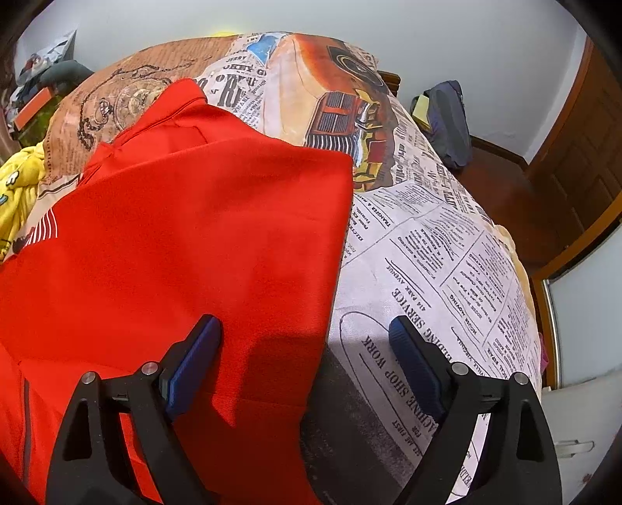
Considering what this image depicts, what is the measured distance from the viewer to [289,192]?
5.64 inches

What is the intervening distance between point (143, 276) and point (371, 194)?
0.541 feet

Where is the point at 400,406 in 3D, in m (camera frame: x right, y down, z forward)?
(0.046, 0.070, 0.088)

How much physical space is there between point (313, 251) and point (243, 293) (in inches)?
1.66

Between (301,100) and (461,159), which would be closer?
(301,100)

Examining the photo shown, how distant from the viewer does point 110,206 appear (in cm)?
12.5

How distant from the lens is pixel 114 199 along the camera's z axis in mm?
126

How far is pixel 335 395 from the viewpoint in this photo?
9.5 cm

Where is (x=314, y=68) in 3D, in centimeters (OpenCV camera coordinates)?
(1.9, -30.8, 30.0)

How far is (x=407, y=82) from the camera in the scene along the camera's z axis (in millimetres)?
909

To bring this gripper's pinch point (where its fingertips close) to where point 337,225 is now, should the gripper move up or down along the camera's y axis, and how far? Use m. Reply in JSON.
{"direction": "up", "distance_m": 0.055}

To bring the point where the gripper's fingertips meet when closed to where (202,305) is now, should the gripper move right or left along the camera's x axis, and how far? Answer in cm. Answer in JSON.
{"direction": "left", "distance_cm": 5.2}

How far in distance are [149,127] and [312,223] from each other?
20.3 centimetres

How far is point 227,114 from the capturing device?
0.199 m

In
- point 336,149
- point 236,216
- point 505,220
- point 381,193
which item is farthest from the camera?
point 505,220

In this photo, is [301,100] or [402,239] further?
[301,100]

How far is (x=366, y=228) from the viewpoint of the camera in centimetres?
14.2

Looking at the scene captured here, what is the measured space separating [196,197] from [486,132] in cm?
175.1

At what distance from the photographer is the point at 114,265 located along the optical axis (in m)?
0.112

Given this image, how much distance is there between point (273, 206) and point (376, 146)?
18.2 centimetres

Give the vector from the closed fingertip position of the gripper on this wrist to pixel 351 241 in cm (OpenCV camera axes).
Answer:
(2.7, -4.6, 0.8)

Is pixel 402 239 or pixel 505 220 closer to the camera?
pixel 402 239

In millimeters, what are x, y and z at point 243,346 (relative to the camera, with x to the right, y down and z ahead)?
(-27, 42, 102)

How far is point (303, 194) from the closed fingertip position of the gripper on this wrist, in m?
0.076

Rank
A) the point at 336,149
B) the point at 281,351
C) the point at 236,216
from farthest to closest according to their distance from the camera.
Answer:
the point at 336,149, the point at 236,216, the point at 281,351

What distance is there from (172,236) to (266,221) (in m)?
0.056

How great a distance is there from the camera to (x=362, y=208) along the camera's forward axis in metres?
0.152
